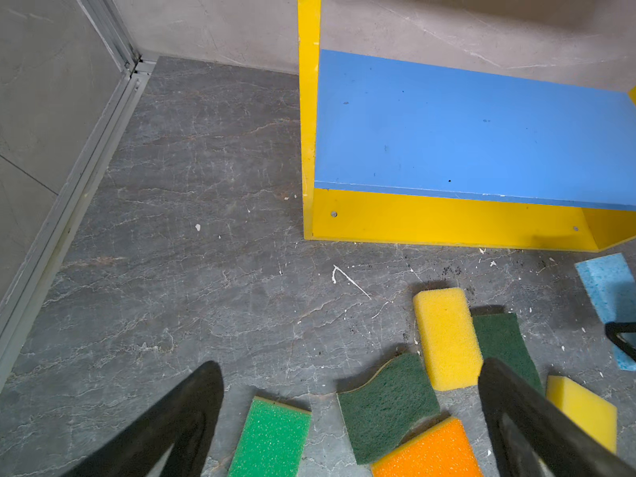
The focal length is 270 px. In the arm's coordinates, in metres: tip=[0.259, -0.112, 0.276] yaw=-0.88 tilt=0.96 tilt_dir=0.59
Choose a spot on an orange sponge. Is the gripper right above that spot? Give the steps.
Orange sponge: at (439, 452)
Where the gripper would land: (318, 380)
Offset right in the picture ≈ 0.136 m
Offset up in the picture ≈ -0.067 m
Picture right, in the arm's axes = (cos(yaw), sin(yaw)) = (cos(-0.88), sin(-0.88)) = (0.637, -0.771)
Picture up, in the arm's axes = (-sin(yaw), cos(yaw)) = (0.771, 0.637)
Move = offset right × picture right + offset up × picture up = 0.136 × (0.637, -0.771) + (-0.067) × (0.771, 0.637) = (0.035, -0.148) m
Goal = tip + move = (0.259, -0.112) + (0.035, -0.148) = (0.294, -0.260) m
Distance to move = √(0.035² + (-0.148)²) = 0.152 m
Lined up (within 0.02 m)? 0.152 ≥ 0.02, so no
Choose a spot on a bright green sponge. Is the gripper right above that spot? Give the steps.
Bright green sponge: at (274, 433)
Where the gripper would land: (318, 380)
Offset right in the picture ≈ -0.045 m
Offset up in the picture ≈ -0.046 m
Picture right, in the arm's axes = (cos(yaw), sin(yaw)) = (cos(-0.88), sin(-0.88)) = (0.637, -0.771)
Picture up, in the arm's axes = (-sin(yaw), cos(yaw)) = (0.771, 0.637)
Move = offset right × picture right + offset up × picture up = -0.045 × (0.637, -0.771) + (-0.046) × (0.771, 0.637) = (-0.064, 0.005) m
Goal = tip + move = (0.259, -0.112) + (-0.064, 0.005) = (0.195, -0.107) m
Distance to move = √((-0.064)² + 0.005²) = 0.064 m
Lined up (within 0.02 m)? 0.064 ≥ 0.02, so no
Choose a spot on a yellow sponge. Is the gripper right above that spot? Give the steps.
Yellow sponge: at (444, 320)
Where the gripper would land: (318, 380)
Offset right in the picture ≈ 0.161 m
Offset up in the picture ≈ 0.064 m
Picture right, in the arm's axes = (cos(yaw), sin(yaw)) = (cos(-0.88), sin(-0.88)) = (0.637, -0.771)
Picture up, in the arm's axes = (-sin(yaw), cos(yaw)) = (0.771, 0.637)
Move = offset right × picture right + offset up × picture up = 0.161 × (0.637, -0.771) + 0.064 × (0.771, 0.637) = (0.152, -0.083) m
Goal = tip + move = (0.259, -0.112) + (0.152, -0.083) = (0.411, -0.195) m
Distance to move = √(0.152² + (-0.083)²) = 0.173 m
Lined up (within 0.02 m)? 0.173 ≥ 0.02, so no
